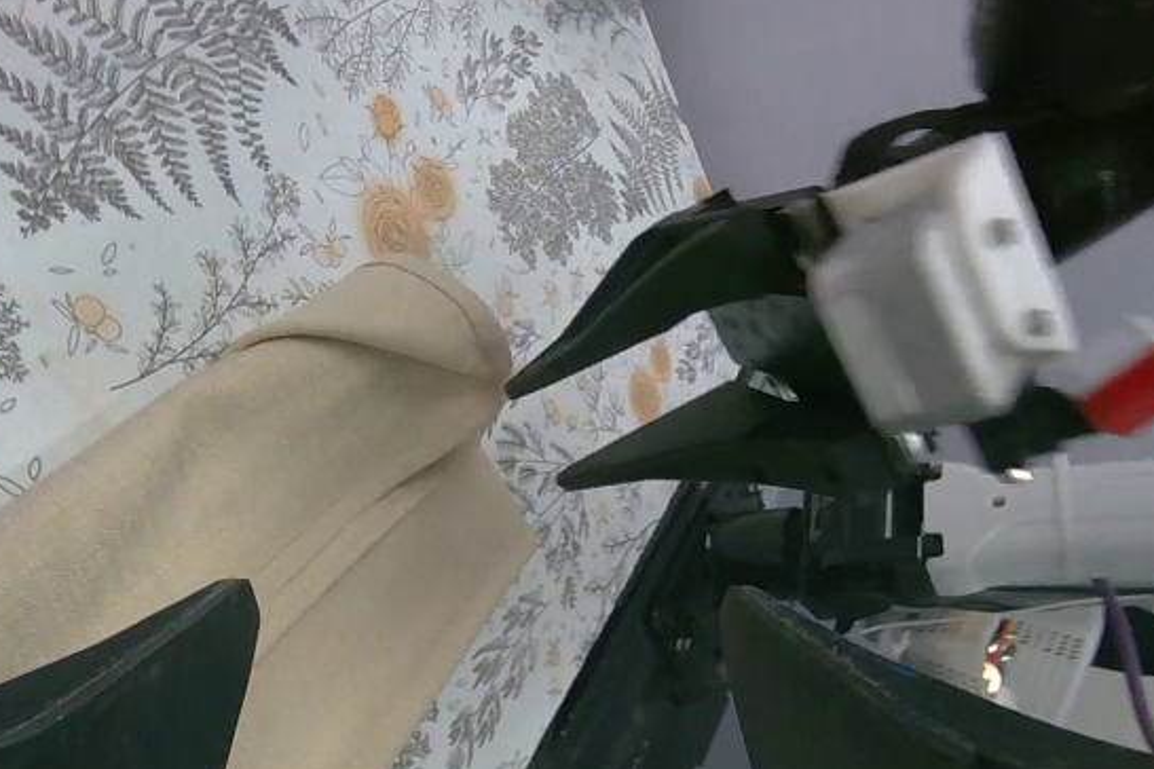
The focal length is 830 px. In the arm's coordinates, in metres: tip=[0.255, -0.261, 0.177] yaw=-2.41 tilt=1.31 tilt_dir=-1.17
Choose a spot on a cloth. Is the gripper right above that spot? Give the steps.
Cloth: at (313, 467)
Spot straight below the gripper: (80, 650)
Gap right in the picture ≈ 0.070 m
Gap up in the picture ≈ 0.072 m
Picture right, in the arm's axes = (cos(yaw), sin(yaw)) = (cos(-2.41), sin(-2.41)) = (-0.744, -0.668)
Picture up, in the arm's axes = (-sin(yaw), cos(yaw)) = (0.668, -0.744)
Move = gap right * picture right + gap up * picture up = 0.070 * (-0.744, -0.668) + 0.072 * (0.668, -0.744) = (-0.004, -0.100) m
New position = tip + move = (0.255, -0.261) + (-0.004, -0.100) = (0.251, -0.361) m
Length of the move = sqrt((-0.004)^2 + (-0.100)^2) = 0.100 m
Lined up (within 0.02 m)? 0.100 >= 0.02, so no
